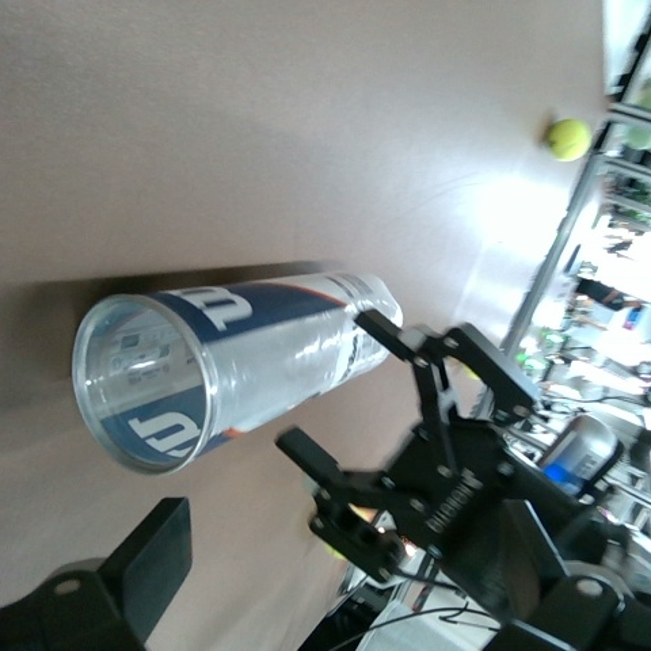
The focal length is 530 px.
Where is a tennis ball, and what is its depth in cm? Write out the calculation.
Position in the image: (568, 136)
Opposite edges: (547, 139), (590, 139)
Apparent span = 590 - 547 = 43 px
Real span ≈ 7.1 cm
Depth = focal length × real span / apparent span = 530 × 7.1 / 43 = 87.5 cm
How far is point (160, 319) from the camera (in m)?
0.229
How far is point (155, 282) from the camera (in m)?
0.250
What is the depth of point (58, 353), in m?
0.219
